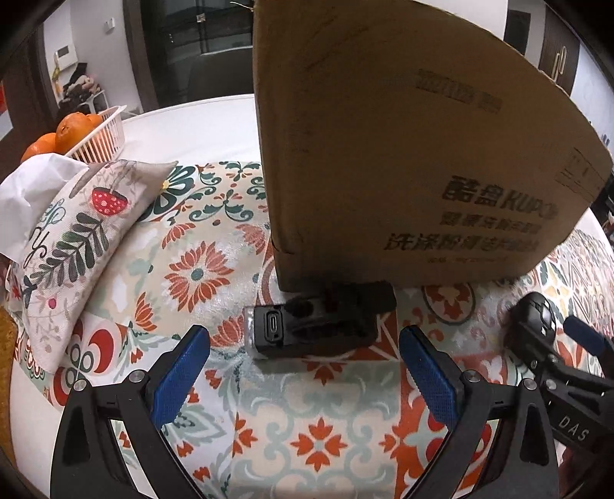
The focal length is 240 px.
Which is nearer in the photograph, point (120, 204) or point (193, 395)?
point (193, 395)

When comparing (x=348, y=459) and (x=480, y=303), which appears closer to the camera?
(x=348, y=459)

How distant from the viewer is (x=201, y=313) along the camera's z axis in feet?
0.451

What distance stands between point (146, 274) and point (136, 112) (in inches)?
64.62

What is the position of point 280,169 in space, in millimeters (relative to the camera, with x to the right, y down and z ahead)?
(-7, -29, 70)

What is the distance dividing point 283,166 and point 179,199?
17.6 centimetres

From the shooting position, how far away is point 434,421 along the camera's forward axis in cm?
9.9

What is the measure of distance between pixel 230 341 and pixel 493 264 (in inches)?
7.13

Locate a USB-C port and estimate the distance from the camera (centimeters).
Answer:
(274, 326), 11.3 centimeters

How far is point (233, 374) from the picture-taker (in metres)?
0.117

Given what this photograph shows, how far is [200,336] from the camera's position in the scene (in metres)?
0.101

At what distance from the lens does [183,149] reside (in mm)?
261

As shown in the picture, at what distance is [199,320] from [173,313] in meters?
0.021

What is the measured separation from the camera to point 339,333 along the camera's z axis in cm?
10.5

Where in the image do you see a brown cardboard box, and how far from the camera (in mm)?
[403,134], 58 mm

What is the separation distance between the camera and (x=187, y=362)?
0.085m

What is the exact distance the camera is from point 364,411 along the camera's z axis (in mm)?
106

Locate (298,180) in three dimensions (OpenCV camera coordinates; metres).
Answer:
(-0.002, -0.026, 0.073)

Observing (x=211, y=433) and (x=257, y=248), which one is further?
(x=257, y=248)
